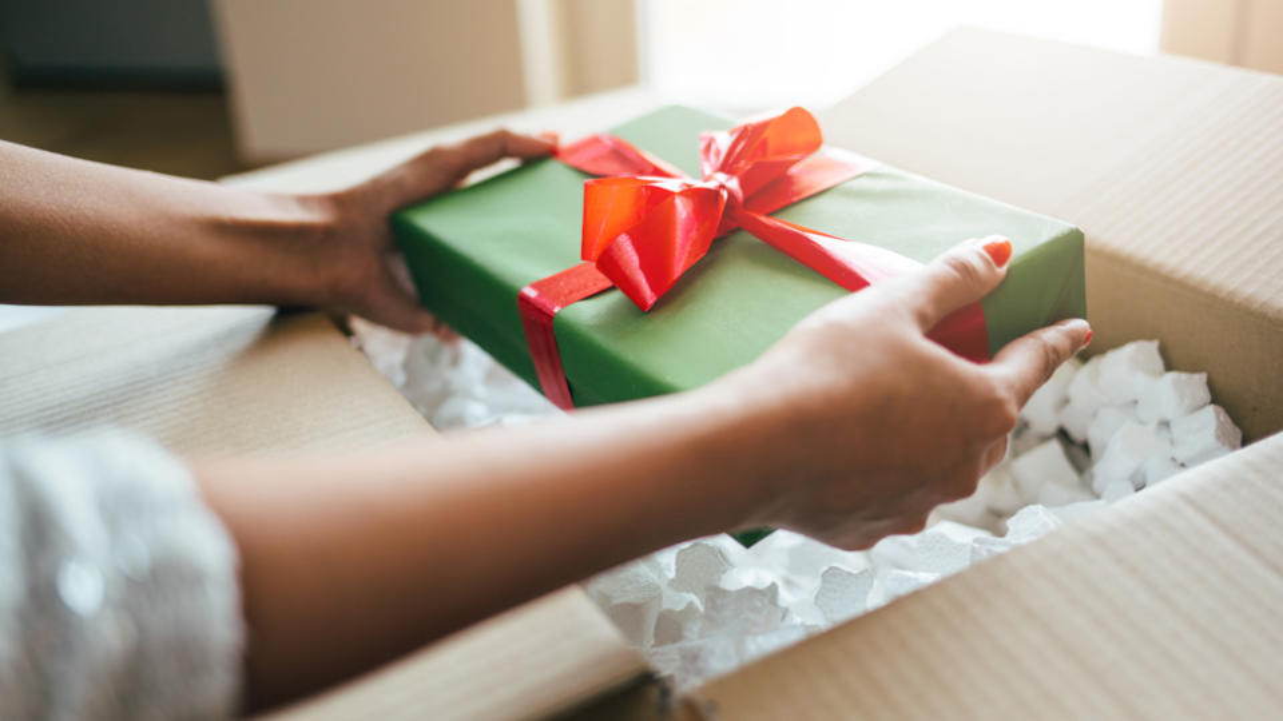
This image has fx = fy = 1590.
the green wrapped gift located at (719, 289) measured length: 0.290 m
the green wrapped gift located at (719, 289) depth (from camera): 0.679 m
